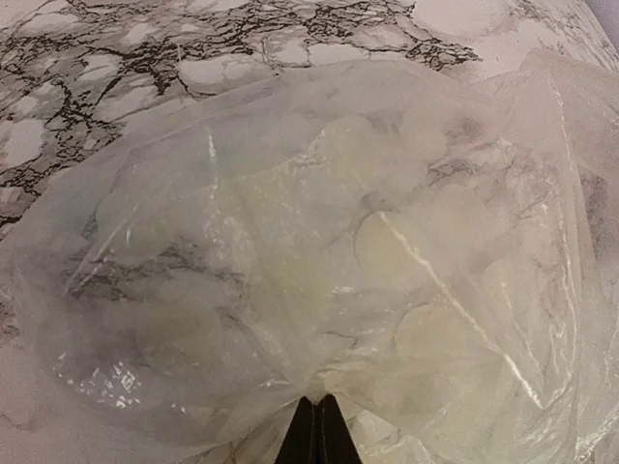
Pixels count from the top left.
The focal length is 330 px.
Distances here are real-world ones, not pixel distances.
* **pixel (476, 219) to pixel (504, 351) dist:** 3 inches
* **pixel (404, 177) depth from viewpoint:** 5 inches
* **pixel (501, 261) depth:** 6 inches
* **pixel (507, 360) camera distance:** 5 inches
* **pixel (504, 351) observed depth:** 5 inches
